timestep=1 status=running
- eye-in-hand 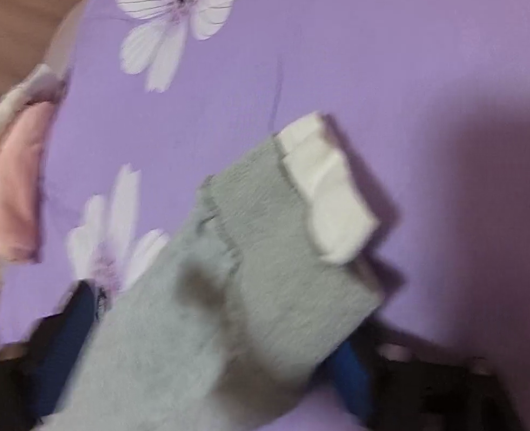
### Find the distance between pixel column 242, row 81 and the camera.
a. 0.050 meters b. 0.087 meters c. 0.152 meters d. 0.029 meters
c. 0.152 meters

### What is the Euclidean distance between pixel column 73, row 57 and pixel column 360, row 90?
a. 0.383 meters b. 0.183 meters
a. 0.383 meters

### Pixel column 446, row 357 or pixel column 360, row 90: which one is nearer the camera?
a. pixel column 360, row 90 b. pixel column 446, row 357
b. pixel column 446, row 357

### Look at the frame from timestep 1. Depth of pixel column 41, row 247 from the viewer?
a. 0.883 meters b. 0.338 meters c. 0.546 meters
b. 0.338 meters

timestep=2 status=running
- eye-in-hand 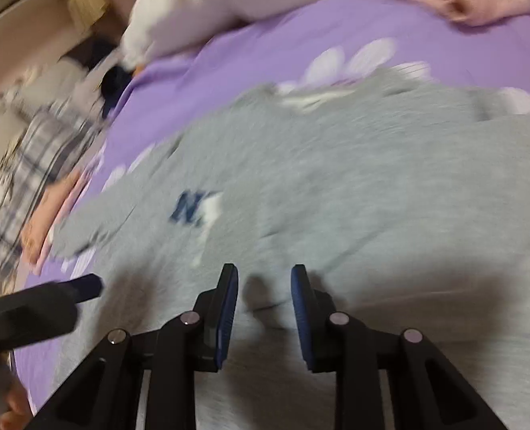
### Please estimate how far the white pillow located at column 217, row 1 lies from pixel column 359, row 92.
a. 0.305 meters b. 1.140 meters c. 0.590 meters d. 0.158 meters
a. 0.305 meters

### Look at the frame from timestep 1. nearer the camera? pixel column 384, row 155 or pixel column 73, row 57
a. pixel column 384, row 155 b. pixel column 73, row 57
a. pixel column 384, row 155

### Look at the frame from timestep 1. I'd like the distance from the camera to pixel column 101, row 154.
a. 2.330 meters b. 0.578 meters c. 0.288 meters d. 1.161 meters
c. 0.288 meters

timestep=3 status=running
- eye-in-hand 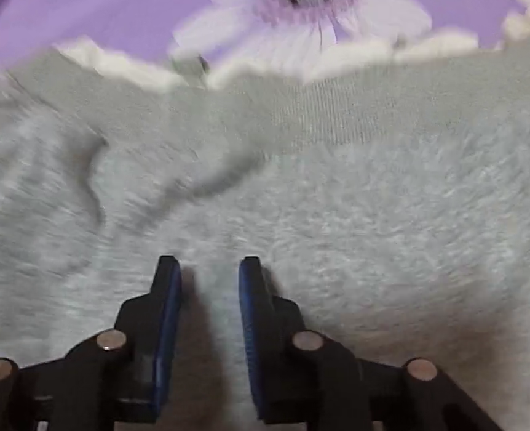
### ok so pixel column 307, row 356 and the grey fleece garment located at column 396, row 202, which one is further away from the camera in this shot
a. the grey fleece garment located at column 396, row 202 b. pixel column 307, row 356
a. the grey fleece garment located at column 396, row 202

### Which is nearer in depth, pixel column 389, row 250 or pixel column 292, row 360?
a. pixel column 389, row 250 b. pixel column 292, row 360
b. pixel column 292, row 360

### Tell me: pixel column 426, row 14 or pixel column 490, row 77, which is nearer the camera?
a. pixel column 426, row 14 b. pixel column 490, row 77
b. pixel column 490, row 77

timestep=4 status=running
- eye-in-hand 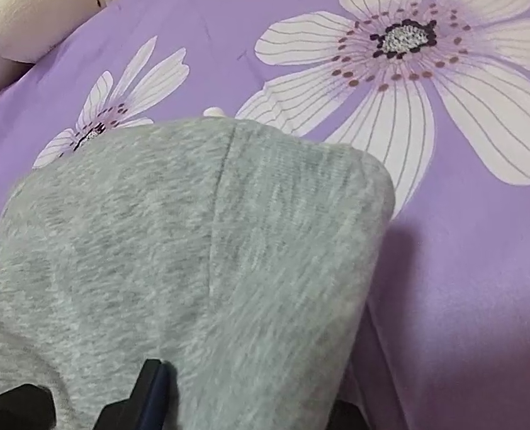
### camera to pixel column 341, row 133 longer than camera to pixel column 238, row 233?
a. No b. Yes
b. Yes

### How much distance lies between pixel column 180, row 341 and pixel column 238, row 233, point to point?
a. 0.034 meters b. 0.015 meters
a. 0.034 meters

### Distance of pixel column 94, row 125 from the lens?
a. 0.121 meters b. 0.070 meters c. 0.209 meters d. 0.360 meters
d. 0.360 meters

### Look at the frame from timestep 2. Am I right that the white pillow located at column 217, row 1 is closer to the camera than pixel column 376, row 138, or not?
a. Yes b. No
b. No

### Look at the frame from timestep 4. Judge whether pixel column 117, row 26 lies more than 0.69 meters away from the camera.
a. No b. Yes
a. No

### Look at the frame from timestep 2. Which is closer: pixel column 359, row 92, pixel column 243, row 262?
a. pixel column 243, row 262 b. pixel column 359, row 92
a. pixel column 243, row 262

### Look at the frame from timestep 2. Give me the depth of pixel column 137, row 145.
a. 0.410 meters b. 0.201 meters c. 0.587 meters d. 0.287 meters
a. 0.410 meters

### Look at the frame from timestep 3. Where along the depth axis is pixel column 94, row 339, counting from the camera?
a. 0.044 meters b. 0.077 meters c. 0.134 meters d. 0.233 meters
b. 0.077 meters

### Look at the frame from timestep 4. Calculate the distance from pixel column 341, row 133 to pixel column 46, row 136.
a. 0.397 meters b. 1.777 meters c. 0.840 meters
a. 0.397 meters

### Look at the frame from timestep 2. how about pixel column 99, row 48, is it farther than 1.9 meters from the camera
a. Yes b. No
b. No

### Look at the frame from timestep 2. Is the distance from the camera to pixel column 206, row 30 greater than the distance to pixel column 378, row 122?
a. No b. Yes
b. Yes

